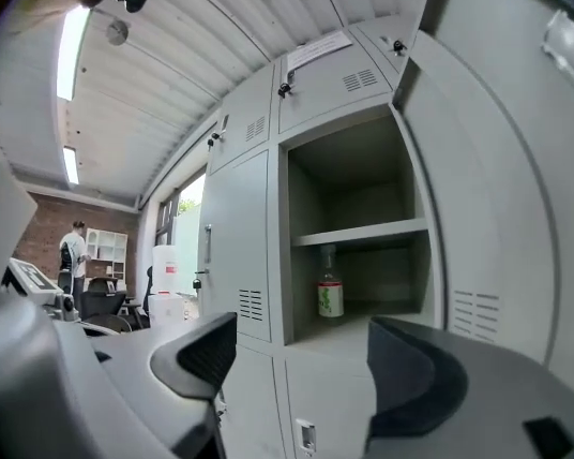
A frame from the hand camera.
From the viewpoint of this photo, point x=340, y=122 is 279 millimeters away.
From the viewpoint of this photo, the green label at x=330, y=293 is 352 millimeters away.
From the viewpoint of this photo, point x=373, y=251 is 544 millimeters away.
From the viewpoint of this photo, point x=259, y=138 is 392 millimeters away.
